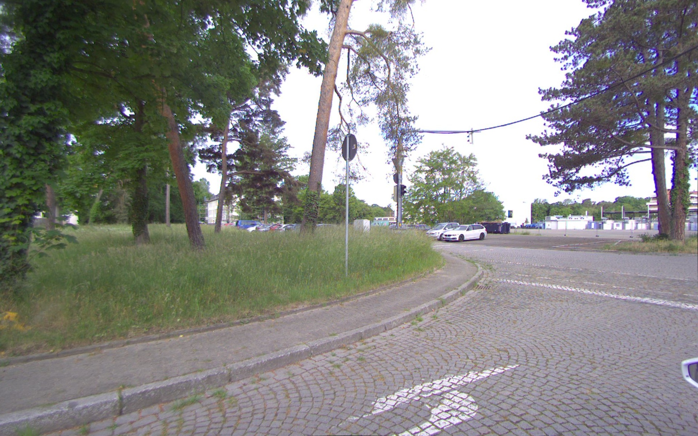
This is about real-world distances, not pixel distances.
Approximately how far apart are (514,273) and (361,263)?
5.56 metres

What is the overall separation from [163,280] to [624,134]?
2694cm

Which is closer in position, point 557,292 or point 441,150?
point 557,292

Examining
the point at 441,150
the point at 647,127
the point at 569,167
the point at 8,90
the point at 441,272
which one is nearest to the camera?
the point at 8,90

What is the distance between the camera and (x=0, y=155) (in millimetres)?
4813

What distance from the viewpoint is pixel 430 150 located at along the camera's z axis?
4358cm

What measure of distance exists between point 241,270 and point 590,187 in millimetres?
30749

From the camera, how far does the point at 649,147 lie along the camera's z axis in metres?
23.9

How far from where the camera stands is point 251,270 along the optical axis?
6732 millimetres

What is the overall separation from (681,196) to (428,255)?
20.9 metres

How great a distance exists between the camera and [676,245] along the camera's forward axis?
1938cm

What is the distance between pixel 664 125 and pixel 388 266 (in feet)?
75.8

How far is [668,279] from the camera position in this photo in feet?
31.9

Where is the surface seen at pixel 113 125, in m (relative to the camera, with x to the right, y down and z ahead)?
(-10.57, -4.08, 15.90)

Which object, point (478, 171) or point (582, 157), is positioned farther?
point (478, 171)

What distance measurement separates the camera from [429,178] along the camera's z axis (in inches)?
1704

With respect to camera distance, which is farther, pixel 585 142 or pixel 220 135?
pixel 220 135

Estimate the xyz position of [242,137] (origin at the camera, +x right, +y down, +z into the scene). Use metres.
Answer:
(-9.20, -6.70, 30.07)

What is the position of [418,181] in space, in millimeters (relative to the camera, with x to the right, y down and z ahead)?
(7440, -4190, 40079)

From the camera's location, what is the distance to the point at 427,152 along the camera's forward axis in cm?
4534

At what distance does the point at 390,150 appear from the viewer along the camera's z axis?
16.4 m

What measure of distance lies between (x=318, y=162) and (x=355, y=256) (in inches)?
271

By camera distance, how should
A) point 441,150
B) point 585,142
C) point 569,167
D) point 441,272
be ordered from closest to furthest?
1. point 441,272
2. point 585,142
3. point 569,167
4. point 441,150
